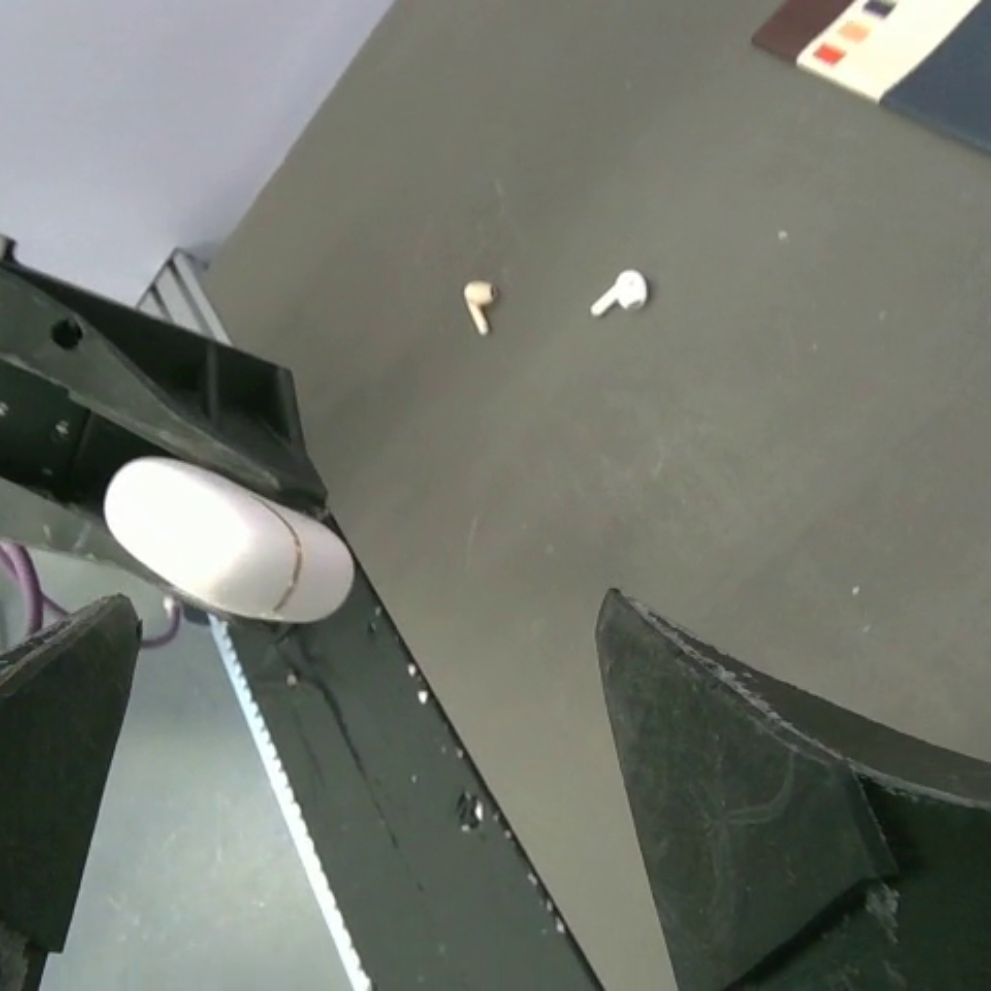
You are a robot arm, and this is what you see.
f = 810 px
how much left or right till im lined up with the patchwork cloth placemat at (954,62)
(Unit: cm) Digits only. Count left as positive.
-25
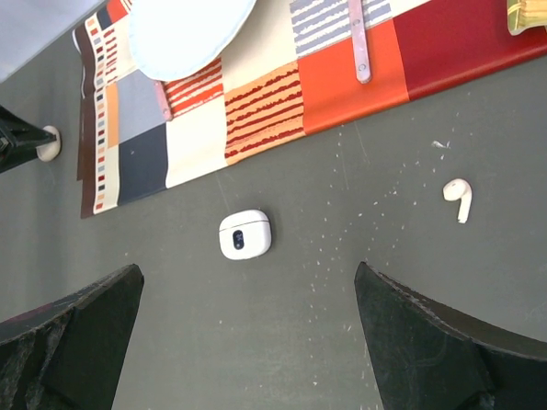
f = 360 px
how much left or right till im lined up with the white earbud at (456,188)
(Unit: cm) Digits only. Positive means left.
-15
